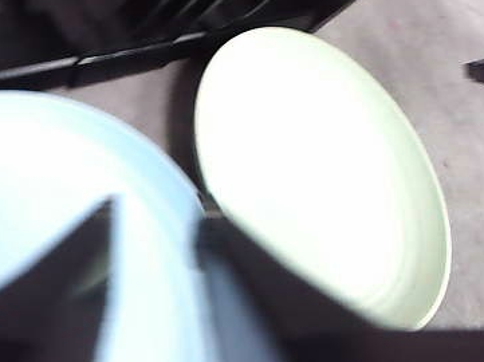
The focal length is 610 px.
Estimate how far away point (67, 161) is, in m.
0.30
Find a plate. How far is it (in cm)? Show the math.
Pixel: (313, 158)
Edge pixels: (208, 66), (448, 274)
Apparent size = √((448 − 208)² + (274 − 66)²) = 318 px
True size ≈ 19.9 cm
Depth = focal length × true size / apparent size = 610 × 19.9 / 318 = 38.2 cm
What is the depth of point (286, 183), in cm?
38.3
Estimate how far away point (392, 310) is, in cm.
36.9
